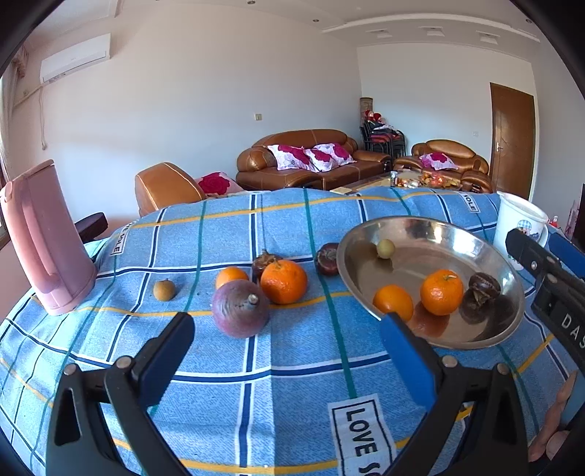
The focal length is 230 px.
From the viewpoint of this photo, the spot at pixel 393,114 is 3.29 m away.
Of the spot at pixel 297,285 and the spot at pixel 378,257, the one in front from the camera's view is the spot at pixel 297,285.
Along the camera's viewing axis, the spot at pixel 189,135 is 2.03 m out.
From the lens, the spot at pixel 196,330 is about 0.20 m away.
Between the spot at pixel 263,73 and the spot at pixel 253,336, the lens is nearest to the spot at pixel 253,336.
